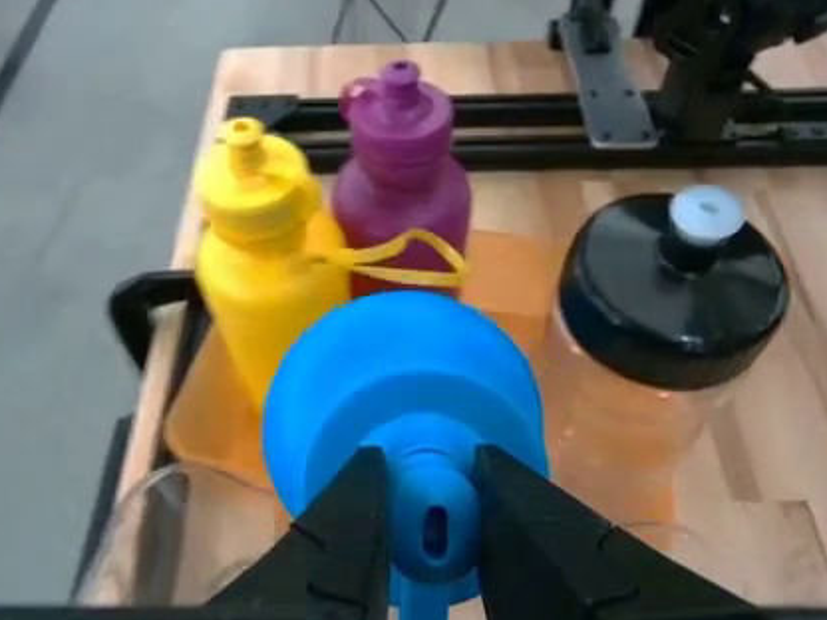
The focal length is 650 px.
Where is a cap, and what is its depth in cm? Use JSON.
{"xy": [672, 314], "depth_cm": 18.6}
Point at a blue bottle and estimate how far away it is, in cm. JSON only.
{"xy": [402, 380], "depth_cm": 10.9}
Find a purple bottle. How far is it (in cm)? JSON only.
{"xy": [402, 189], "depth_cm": 30.3}
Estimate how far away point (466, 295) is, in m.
0.441
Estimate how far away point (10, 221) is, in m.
1.696
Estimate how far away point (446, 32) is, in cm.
214.8
